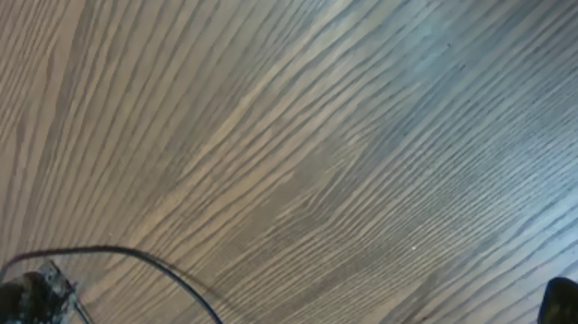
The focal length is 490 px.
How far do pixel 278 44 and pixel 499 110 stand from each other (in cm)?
12.5

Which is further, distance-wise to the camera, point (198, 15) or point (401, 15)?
point (198, 15)

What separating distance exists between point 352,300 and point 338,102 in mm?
152

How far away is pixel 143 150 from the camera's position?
13.66 inches

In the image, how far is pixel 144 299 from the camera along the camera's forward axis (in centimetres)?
43.0

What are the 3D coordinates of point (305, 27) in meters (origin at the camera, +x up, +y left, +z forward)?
(0.074, -0.009, 0.263)

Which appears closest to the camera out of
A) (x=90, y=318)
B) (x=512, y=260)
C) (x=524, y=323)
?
(x=512, y=260)

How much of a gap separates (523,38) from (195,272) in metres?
0.288

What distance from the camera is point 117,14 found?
0.978ft

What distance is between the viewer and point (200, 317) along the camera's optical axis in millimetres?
418

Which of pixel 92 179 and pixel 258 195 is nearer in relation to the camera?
pixel 258 195

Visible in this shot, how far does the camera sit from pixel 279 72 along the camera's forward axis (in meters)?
0.282

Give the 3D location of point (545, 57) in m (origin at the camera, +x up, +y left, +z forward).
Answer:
(0.051, -0.126, 0.230)

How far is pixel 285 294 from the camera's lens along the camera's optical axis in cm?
37.1

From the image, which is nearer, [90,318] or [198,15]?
[198,15]

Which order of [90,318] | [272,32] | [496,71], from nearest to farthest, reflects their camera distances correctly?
1. [496,71]
2. [272,32]
3. [90,318]

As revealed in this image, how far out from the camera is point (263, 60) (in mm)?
281

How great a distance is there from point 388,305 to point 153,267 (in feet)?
0.620

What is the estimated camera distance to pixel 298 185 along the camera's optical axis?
0.317 meters

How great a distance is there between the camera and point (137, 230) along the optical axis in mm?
390

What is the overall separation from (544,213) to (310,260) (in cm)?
15.4

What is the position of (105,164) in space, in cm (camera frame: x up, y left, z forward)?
(-0.1, 13.5, 36.6)

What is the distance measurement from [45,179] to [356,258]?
25.4cm
